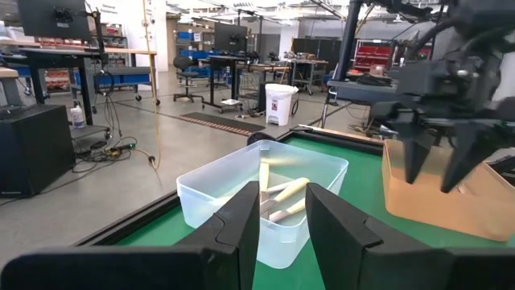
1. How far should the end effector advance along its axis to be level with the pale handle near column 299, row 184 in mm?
344
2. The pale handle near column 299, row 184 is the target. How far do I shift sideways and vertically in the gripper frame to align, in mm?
right: 64, down: 177
